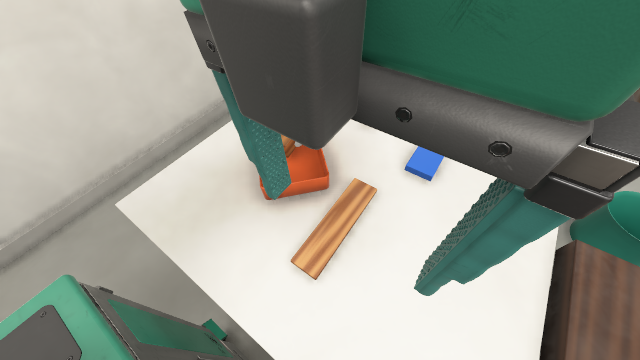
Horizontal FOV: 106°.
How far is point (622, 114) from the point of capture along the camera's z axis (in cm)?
6.1

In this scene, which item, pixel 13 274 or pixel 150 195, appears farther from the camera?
pixel 13 274

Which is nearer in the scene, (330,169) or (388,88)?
(388,88)

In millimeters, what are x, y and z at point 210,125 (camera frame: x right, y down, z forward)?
(-795, -396, 1774)

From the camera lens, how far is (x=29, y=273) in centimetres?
115.6

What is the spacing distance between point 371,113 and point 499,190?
0.054 m

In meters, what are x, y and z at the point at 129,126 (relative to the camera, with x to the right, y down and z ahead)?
(-1.076, -0.302, 1.380)

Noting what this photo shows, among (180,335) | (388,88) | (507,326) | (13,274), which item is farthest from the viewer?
(13,274)

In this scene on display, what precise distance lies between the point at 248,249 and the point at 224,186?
0.166 metres

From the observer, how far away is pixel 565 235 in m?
1.161

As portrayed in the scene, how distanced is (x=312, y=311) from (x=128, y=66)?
1.526 metres

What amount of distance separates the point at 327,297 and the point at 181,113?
163.5cm

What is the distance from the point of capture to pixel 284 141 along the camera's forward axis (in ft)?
1.826

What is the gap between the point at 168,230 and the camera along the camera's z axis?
0.479m

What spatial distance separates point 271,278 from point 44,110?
1.396 m

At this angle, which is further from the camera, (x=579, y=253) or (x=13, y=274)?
(x=13, y=274)

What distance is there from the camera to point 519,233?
8.4 cm

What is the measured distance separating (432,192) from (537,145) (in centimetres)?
49.4

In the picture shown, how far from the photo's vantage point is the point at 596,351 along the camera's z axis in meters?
0.321

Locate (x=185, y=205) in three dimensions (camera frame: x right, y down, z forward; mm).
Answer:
(-283, 54, 513)

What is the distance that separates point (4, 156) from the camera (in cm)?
104.1

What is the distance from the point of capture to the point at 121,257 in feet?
3.889

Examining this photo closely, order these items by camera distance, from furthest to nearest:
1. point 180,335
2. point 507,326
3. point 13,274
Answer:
point 13,274
point 180,335
point 507,326
